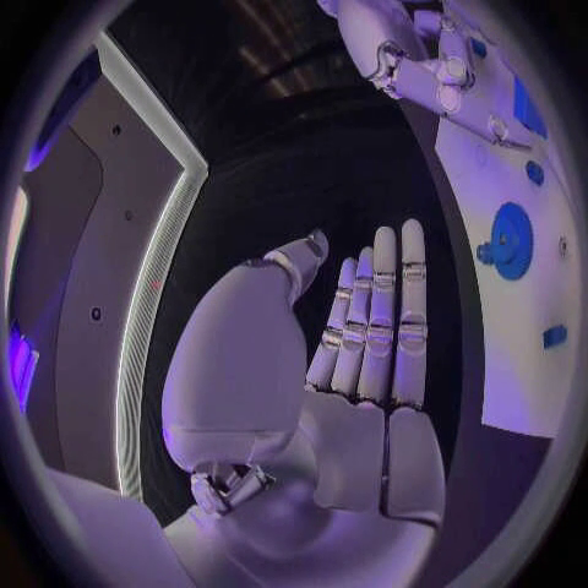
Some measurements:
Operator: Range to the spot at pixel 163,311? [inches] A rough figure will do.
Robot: 37 inches
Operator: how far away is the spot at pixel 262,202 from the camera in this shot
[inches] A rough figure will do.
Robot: 33 inches
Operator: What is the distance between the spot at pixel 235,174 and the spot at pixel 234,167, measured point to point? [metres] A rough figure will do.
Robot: 0.12 metres
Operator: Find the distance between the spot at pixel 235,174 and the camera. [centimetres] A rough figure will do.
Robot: 108 centimetres
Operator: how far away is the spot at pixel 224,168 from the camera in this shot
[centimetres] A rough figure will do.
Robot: 122 centimetres
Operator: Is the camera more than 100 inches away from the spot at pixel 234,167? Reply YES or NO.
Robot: NO
